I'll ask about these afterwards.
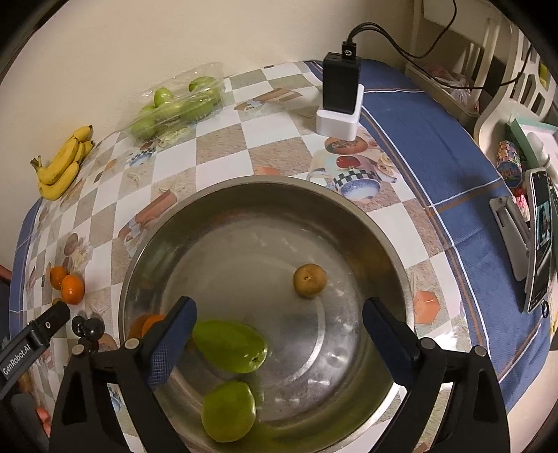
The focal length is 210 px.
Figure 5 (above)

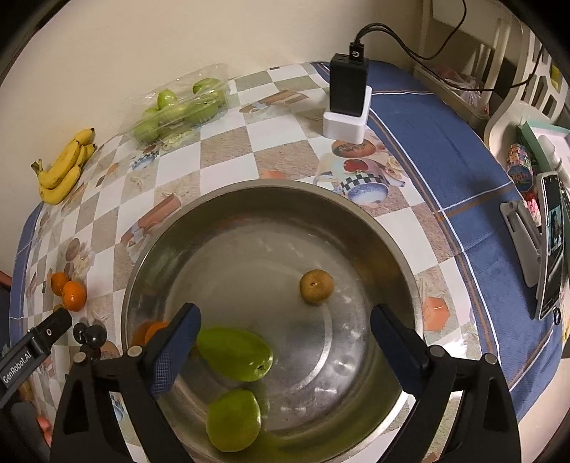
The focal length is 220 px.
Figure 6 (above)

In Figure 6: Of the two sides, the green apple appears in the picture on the left.
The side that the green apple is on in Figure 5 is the left.
